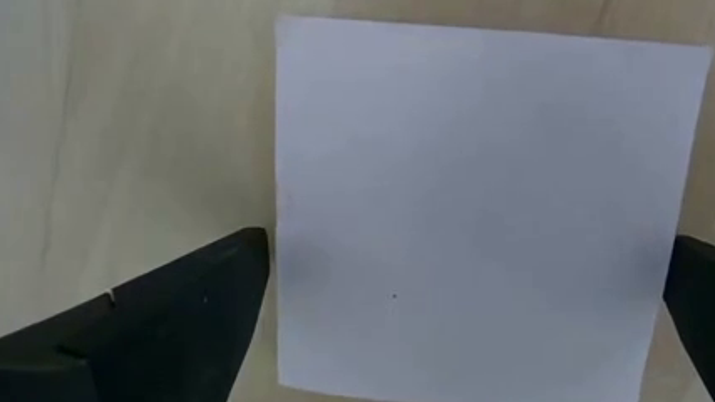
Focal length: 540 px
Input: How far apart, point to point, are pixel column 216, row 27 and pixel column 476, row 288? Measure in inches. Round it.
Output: 3 inches
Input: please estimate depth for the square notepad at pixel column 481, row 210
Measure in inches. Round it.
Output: I'd say 4 inches.
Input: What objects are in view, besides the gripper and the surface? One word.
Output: Paper
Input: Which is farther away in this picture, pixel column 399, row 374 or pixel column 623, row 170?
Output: Pixel column 399, row 374 is more distant.
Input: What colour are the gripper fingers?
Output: Black
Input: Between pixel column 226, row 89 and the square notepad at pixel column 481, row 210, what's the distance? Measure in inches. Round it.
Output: approx 2 inches
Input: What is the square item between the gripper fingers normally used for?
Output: It is normally used for writing or drawing on.
